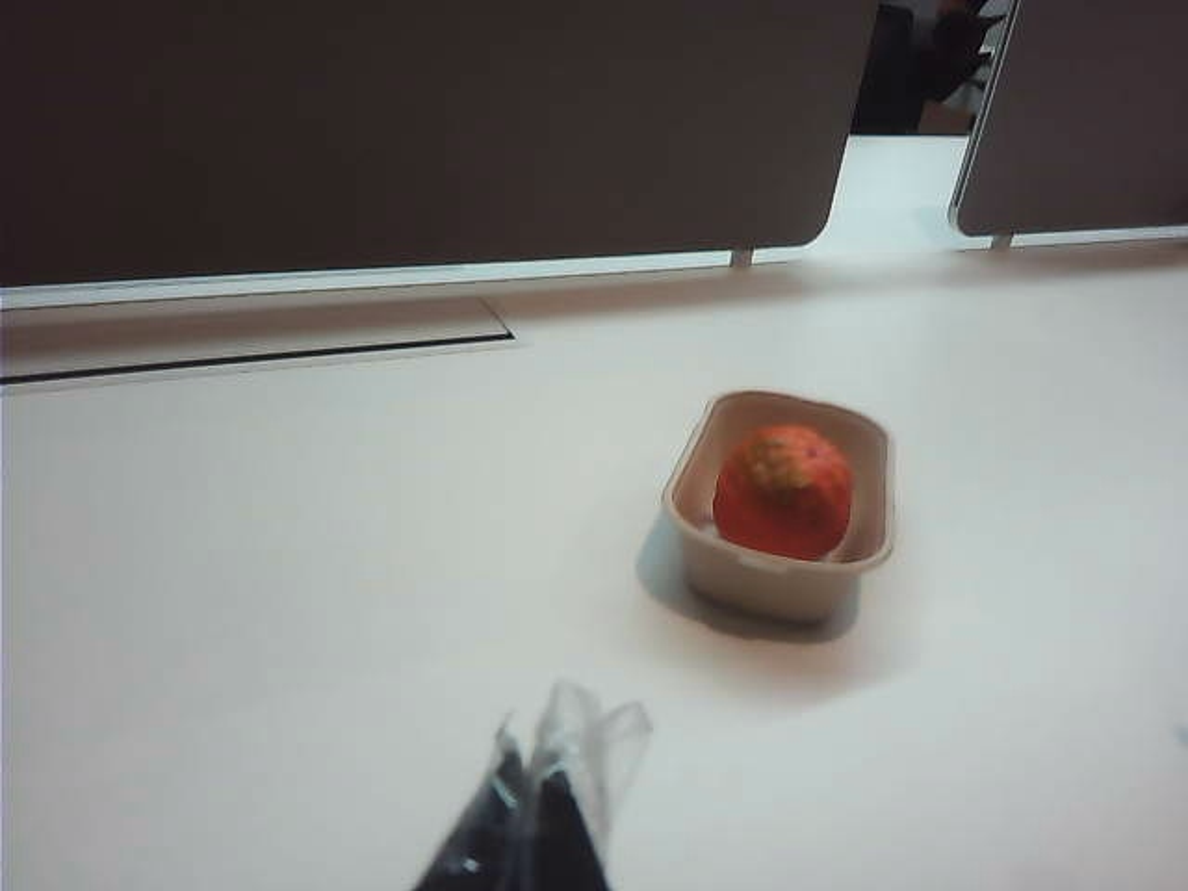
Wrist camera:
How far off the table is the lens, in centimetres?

27.9 centimeters.

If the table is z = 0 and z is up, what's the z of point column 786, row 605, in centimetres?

1.8 centimeters.

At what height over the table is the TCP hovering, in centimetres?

19.8 centimeters.

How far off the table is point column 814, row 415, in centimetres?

4.0 centimeters.

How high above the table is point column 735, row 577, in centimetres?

3.1 centimeters.

